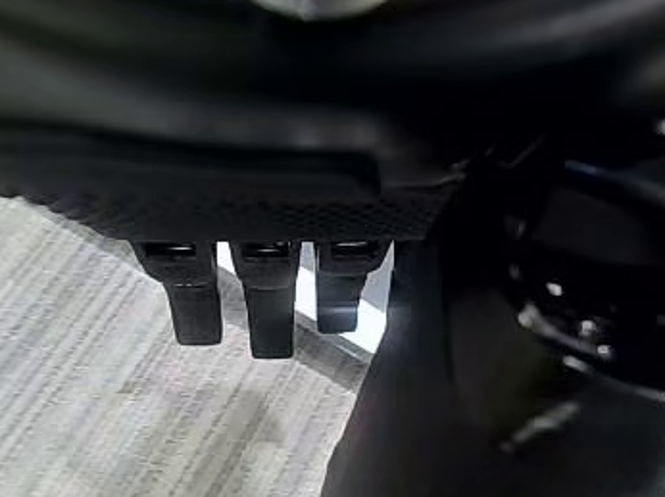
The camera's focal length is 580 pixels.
Of the spot at x=210, y=392 and the spot at x=260, y=8, the one in front from the camera's view is the spot at x=260, y=8.
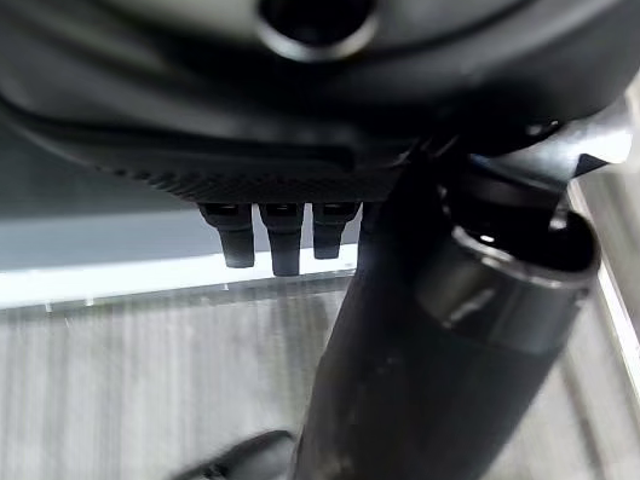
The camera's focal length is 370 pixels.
Of the spot at x=90, y=366 and the spot at x=232, y=221, the one in front from the camera's view is the spot at x=232, y=221.
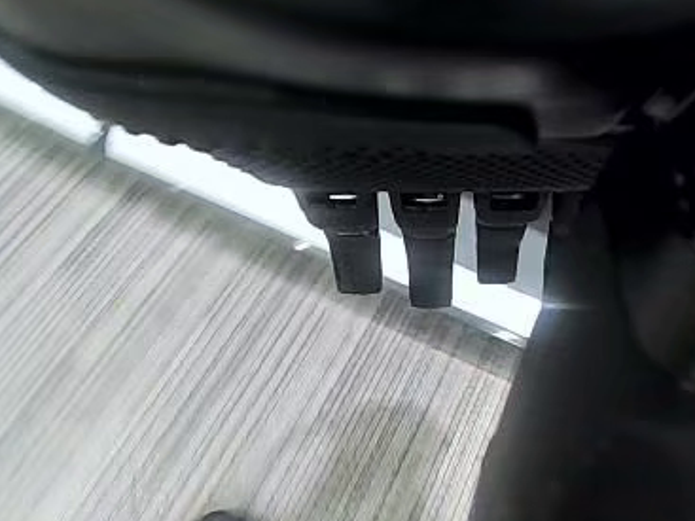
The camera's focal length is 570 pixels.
Of the spot at x=4, y=201 and the spot at x=360, y=38, the one in front from the camera's view is the spot at x=360, y=38.
